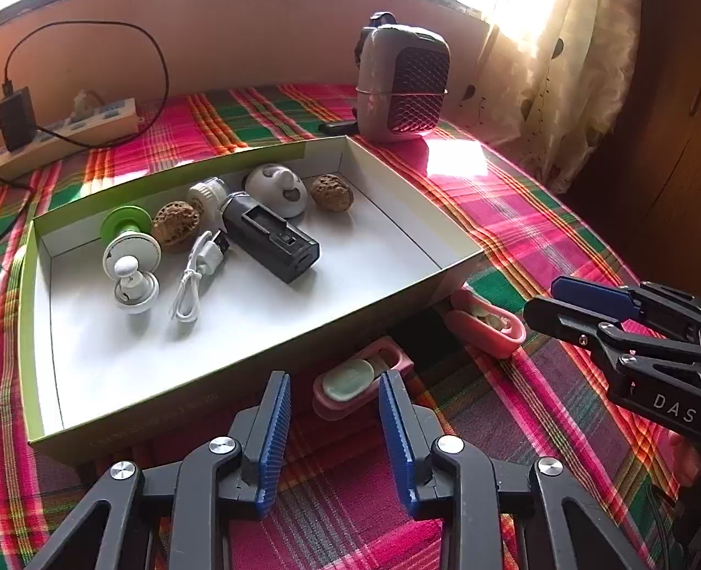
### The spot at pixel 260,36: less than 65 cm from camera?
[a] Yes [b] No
a

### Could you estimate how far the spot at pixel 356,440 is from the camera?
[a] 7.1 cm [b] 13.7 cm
b

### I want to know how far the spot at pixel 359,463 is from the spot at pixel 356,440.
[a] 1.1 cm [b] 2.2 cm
a

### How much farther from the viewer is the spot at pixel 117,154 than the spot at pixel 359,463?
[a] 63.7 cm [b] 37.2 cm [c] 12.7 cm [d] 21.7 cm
c

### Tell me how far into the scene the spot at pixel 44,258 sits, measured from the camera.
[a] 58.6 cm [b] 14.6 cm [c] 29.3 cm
b

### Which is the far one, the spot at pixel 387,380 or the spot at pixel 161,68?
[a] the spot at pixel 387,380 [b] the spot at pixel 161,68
b

